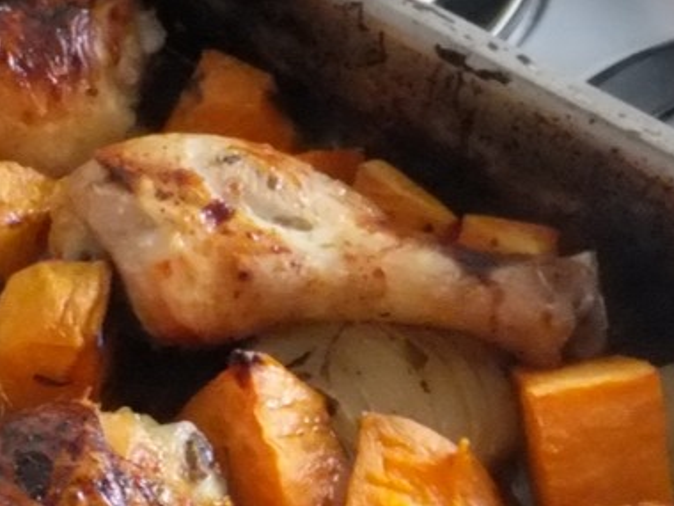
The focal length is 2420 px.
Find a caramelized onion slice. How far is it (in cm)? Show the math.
Position in the image: (407, 380)
Edges: (250, 341), (517, 412)
Size in pixels = √((517 - 250)² + (412 - 341)²) = 276 px
Actual size ≈ 6.0 cm
Depth = focal length × actual size / size in pixels = 2420 × 6.0 / 276 = 52.6 cm
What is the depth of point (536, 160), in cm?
52.9
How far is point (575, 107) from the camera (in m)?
0.515
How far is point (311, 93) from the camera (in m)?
0.571
